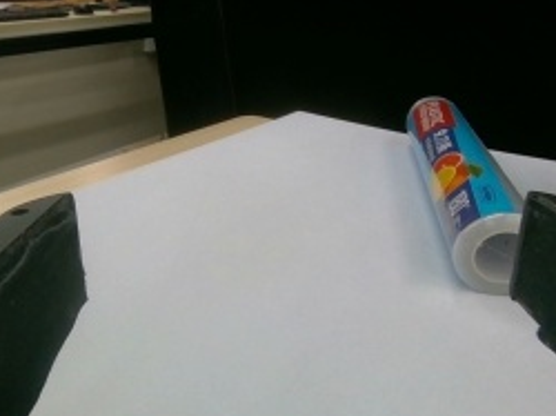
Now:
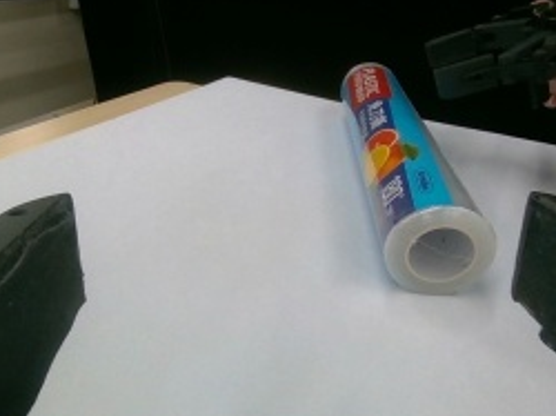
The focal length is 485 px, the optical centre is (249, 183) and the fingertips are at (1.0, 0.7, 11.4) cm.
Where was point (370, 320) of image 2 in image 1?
[436, 317]
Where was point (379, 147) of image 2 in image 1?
[445, 168]
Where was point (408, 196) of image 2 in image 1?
[473, 207]
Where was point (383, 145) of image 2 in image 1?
[449, 166]
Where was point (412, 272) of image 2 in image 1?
[479, 273]
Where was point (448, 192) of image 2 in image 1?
[509, 202]
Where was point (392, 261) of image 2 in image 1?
[460, 264]
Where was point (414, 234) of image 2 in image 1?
[479, 239]
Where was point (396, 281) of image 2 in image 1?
[465, 282]
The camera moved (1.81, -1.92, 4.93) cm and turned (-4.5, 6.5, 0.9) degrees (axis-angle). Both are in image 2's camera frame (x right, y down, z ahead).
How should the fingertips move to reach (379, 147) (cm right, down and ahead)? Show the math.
Match in image 1: (445, 168)
Lens distortion: small
Without the rotation = (445, 168) rotated by (4.5, -6.5, -0.9) degrees = (384, 128)
Shift in y = 128 - 147 = -19 px
Pixels from centre = 128 - 183 = -55 px
Depth = (focal length * move down - pixels from centre * move ahead) / shift = (485 * (-1.92) - (-55) * 4.93) / (-19) = (-931.2 - (-271.15)) / (-19) = -660.05 / (-19) = 34.7 cm
Right of the camera = (x - centre x) * depth / focal length = (379 - 249) * 34.7 / 485 = 9.3 cm
Down from the camera = (y - centre y) * depth / focal length = (147 - 183) * 34.7 / 485 = -2.6 cm
Offset = (right, down, depth) - fingertips = (9.3, -2.6, 34.7) - (1.0, 0.7, 11.4) = (8.3, -3.3, 23.3) cm
Between the fingers? no
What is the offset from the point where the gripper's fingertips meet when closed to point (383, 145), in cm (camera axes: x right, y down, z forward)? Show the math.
Match in image 1: (449, 166)
Lens distortion: small
Without the rotation = (449, 166) rotated by (4.5, -6.5, -0.9) degrees = (388, 126)
Shift in y = 126 - 145 = -19 px
Pixels from centre = 126 - 183 = -57 px
Depth = (focal length * move down - pixels from centre * move ahead) / shift = (485 * (-1.92) - (-57) * 4.93) / (-19) = (-931.2 - (-281.01)) / (-19) = -650.19 / (-19) = 34.2 cm
Right of the camera = (x - centre x) * depth / focal length = (383 - 249) * 34.2 / 485 = 9.4 cm
Down from the camera = (y - centre y) * depth / focal length = (145 - 183) * 34.2 / 485 = -2.7 cm
Offset = (right, down, depth) - fingertips = (9.4, -2.7, 34.2) - (1.0, 0.7, 11.4) = (8.4, -3.4, 22.8) cm
Between the fingers? no
